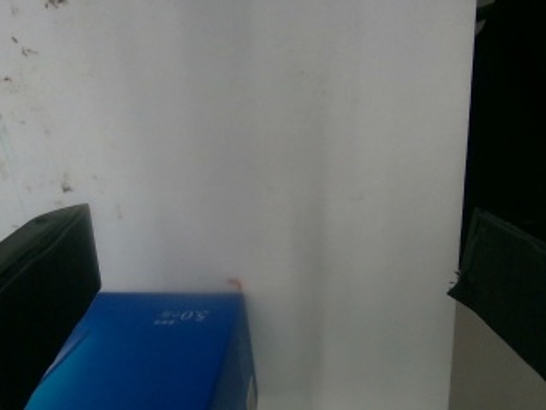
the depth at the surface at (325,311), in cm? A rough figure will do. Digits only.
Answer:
26
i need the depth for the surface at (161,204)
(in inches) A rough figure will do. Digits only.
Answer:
10
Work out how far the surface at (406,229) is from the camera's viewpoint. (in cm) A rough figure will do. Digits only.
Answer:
24
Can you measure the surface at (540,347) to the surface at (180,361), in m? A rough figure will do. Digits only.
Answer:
0.17
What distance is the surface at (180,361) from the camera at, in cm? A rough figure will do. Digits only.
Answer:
20
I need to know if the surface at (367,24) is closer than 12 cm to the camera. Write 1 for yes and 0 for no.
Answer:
0
